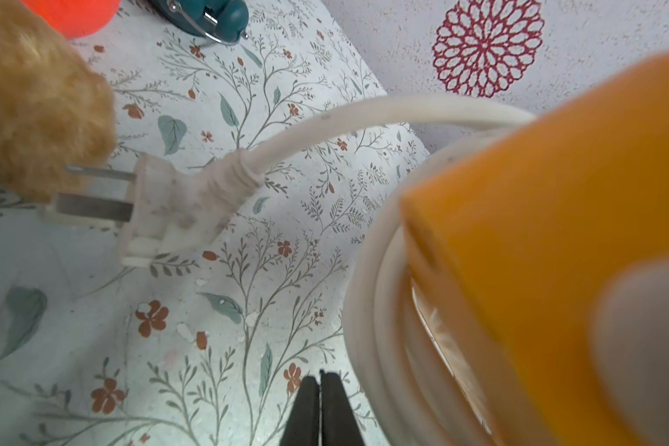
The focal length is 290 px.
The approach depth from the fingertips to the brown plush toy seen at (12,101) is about 0.053 metres.
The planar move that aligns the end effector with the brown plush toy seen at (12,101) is 0.116 metres to the left and 0.077 metres up.
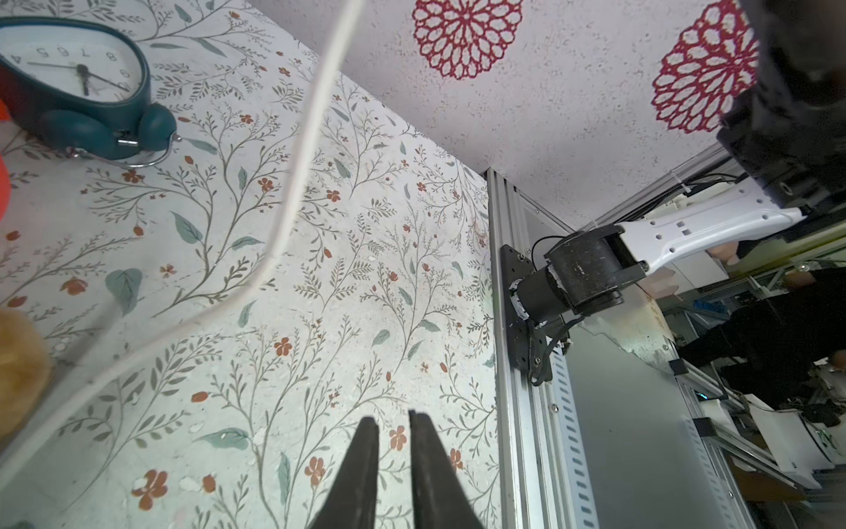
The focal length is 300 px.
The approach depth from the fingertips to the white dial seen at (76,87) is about 0.168 metres.
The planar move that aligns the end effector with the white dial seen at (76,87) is 0.223 metres to the left and 0.097 metres up.
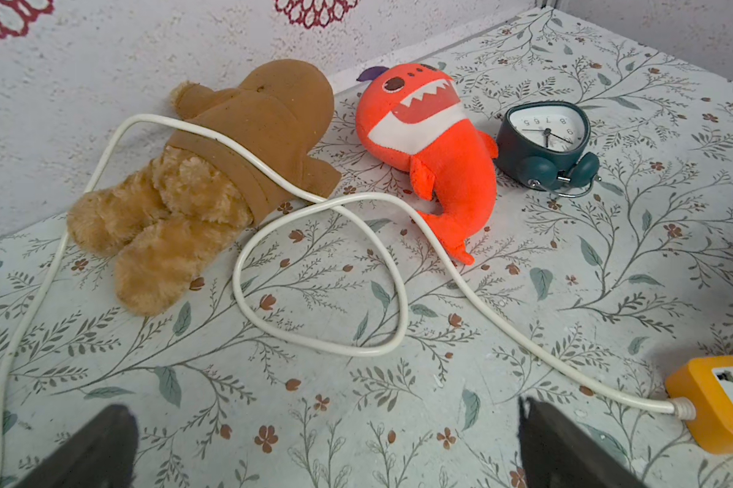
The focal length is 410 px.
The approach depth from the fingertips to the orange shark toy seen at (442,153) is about 0.312 metres.
